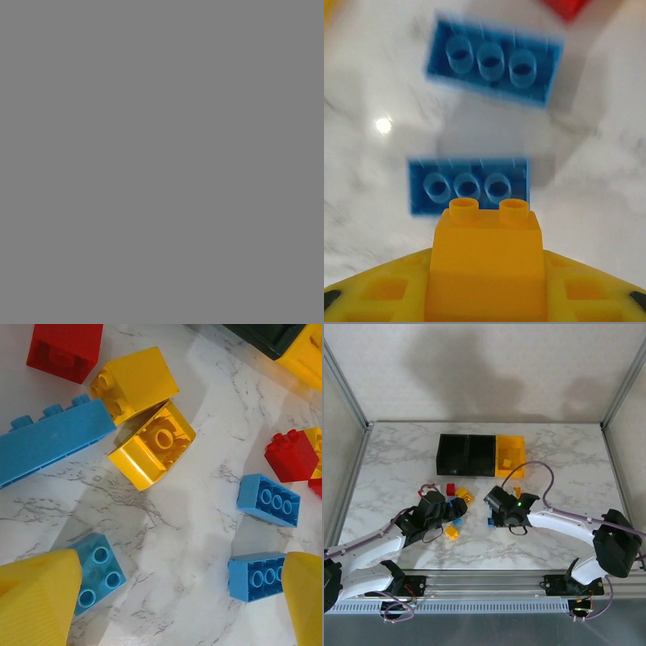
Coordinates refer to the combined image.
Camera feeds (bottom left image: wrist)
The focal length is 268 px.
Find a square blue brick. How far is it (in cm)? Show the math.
Pixel: (98, 571)
Endpoints: (73, 543), (102, 599)
Span in pixels = √((102 - 73)² + (599 - 543)²) = 63 px
Physical span ≈ 3.4 cm
Depth = focal length · physical span / span in pixels = 268 · 3.4 / 63 = 14.5 cm
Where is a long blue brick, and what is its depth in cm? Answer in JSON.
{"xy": [43, 441], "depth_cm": 12.4}
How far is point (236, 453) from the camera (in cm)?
24.5
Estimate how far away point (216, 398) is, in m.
0.24
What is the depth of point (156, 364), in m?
0.17
